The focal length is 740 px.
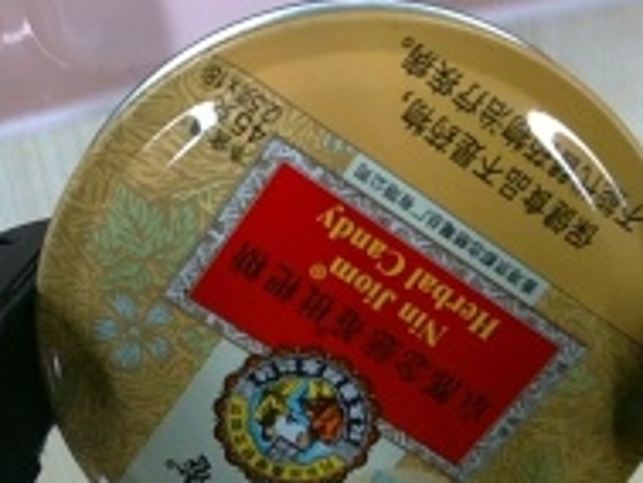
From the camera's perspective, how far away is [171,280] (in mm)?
69

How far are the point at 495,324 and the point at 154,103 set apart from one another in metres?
0.038

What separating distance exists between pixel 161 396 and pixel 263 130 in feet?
0.093

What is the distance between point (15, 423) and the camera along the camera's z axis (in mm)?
70

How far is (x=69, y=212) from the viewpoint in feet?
0.226

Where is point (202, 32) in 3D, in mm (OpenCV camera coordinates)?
(-39, -69, 238)

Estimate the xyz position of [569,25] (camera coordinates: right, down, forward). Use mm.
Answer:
(83, -73, 252)

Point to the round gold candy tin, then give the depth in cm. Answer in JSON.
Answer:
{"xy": [365, 301], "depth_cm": 7.1}

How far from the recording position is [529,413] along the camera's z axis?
2.96 inches

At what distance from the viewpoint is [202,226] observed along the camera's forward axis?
68mm

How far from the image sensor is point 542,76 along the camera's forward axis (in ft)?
0.215

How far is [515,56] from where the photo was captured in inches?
2.56

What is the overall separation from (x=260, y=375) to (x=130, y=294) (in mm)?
15

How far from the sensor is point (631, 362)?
75mm
